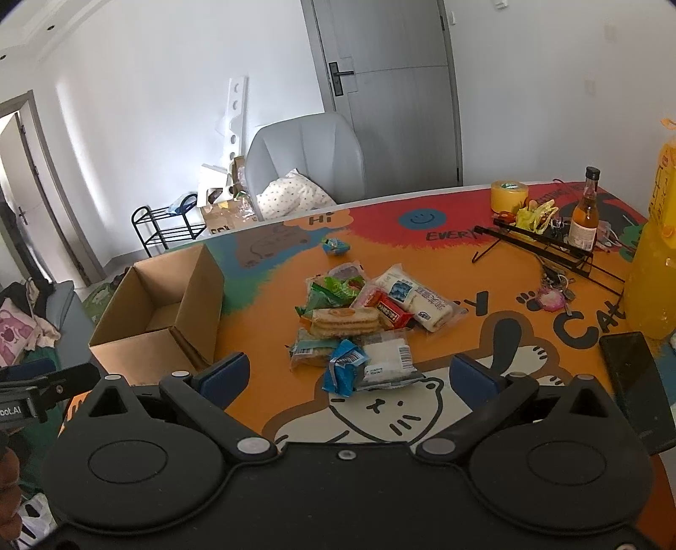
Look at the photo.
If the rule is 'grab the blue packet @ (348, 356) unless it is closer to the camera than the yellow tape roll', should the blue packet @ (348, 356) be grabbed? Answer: no
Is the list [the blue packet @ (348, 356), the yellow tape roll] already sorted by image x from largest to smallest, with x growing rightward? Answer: no
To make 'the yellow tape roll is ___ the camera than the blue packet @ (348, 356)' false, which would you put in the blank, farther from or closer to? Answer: closer to
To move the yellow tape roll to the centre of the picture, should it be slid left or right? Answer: left
